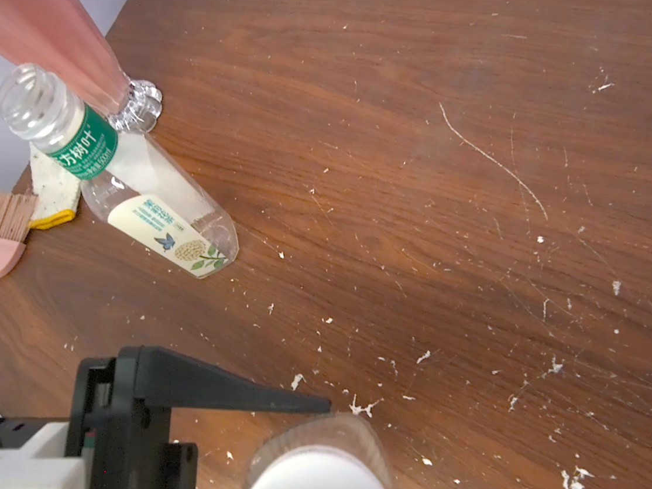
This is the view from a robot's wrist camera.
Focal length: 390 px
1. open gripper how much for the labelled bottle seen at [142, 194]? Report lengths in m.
0.065m, roughly.
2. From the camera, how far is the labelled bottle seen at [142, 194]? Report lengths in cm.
The depth is 28.8cm.
